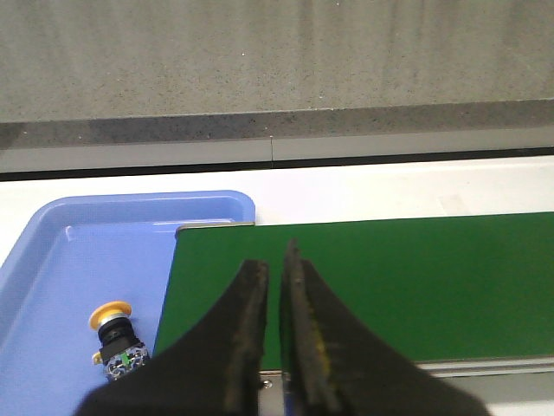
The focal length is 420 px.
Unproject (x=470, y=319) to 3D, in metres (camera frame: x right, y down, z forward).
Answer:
(0.151, 0.102, 0.335)

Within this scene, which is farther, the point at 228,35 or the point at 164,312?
the point at 228,35

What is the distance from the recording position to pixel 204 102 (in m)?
0.57

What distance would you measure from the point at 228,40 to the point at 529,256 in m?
0.57

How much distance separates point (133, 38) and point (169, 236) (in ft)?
1.43

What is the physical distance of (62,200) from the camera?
51.8 centimetres

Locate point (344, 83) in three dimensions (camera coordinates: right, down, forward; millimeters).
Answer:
(93, -148, 600)

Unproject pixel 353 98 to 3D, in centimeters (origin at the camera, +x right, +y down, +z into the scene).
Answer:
(10.1, -12.0, 56.4)

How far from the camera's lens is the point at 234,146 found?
0.59 m

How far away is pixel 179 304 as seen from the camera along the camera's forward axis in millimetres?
357

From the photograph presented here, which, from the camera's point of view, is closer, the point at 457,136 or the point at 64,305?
the point at 64,305

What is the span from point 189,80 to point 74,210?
24.4 cm

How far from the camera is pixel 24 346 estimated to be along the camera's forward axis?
0.40 m

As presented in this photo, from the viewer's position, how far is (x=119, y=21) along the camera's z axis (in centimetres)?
84.4

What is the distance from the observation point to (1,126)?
54.6cm

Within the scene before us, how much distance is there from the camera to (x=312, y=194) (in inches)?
22.07

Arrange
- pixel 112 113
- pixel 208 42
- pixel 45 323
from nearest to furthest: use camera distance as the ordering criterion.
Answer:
pixel 45 323, pixel 112 113, pixel 208 42

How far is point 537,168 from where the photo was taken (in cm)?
58.1

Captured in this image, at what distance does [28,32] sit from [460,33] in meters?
0.79

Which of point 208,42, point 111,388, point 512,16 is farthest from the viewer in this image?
point 512,16

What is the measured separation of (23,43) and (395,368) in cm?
89.2

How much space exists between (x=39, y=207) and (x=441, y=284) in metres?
0.49

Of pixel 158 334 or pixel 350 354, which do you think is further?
pixel 158 334
